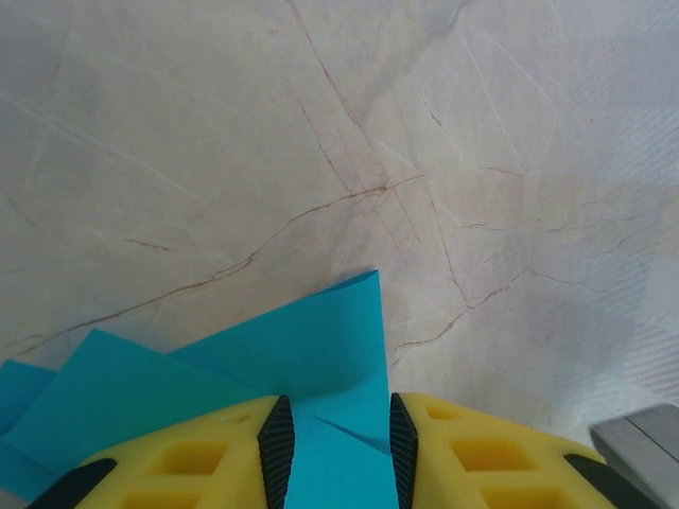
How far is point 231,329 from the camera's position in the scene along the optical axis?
0.080 meters

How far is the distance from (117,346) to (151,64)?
0.045m

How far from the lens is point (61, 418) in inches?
2.55

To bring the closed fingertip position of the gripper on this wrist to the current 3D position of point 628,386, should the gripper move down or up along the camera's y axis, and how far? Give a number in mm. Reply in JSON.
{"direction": "down", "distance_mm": 57}

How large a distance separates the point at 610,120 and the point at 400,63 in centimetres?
12.4

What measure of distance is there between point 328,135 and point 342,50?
0.016 metres

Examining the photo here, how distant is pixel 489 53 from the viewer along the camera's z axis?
110 mm

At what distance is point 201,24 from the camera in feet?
0.211

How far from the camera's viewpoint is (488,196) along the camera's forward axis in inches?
4.91

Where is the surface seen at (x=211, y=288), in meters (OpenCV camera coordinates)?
(-0.022, 0.006, 0.076)

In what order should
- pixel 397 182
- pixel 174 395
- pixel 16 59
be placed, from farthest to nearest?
pixel 397 182 → pixel 174 395 → pixel 16 59

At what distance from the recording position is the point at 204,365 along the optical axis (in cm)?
7.8

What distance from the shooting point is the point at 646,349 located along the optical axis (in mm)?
298

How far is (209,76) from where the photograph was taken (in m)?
0.067

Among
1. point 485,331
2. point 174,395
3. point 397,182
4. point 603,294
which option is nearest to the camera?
point 174,395

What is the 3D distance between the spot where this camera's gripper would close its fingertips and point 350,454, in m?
0.024

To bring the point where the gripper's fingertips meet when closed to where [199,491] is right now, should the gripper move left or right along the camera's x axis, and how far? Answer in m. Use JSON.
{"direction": "left", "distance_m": 0.019}

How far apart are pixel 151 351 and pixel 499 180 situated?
4.19 inches

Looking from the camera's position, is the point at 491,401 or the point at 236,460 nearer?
the point at 236,460

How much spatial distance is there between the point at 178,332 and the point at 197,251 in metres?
0.015

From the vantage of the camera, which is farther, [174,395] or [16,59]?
[174,395]

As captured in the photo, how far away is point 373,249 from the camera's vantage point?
10.0cm

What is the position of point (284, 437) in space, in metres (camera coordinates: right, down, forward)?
(-0.010, 0.039, 0.088)

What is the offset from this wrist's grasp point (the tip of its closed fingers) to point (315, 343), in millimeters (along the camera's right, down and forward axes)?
(-5, -16, 1)

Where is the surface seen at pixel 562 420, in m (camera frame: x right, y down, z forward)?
(0.121, 0.087, 0.217)

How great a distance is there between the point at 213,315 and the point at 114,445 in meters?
0.026

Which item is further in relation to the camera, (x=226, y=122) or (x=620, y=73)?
(x=620, y=73)
